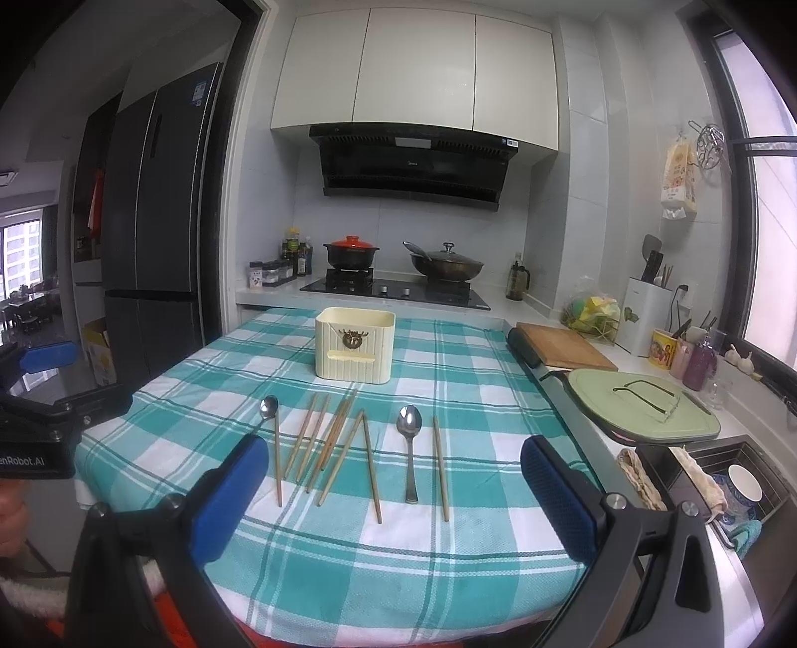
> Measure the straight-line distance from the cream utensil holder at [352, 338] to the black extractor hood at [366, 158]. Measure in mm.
1047 mm.
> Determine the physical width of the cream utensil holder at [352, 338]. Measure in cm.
15.5 cm.
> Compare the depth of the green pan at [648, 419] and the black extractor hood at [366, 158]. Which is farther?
The black extractor hood.
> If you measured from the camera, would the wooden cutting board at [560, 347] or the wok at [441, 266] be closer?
The wooden cutting board.
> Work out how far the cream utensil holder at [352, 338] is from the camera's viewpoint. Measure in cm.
59.0 cm.
